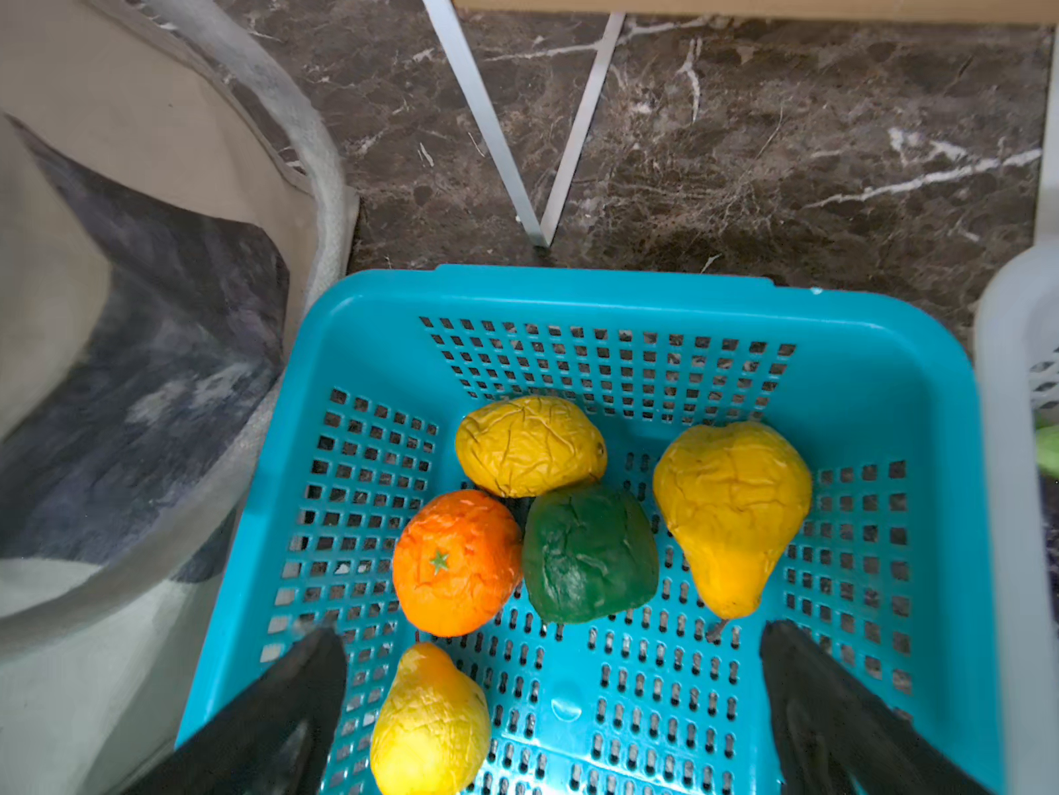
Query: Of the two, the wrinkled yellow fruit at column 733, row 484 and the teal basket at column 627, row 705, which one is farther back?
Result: The teal basket.
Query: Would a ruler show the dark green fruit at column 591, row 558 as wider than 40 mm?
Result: Yep.
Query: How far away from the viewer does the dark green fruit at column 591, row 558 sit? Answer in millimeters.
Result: 186 mm.
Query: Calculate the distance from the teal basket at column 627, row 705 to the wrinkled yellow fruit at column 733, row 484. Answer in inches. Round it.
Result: 5 in.
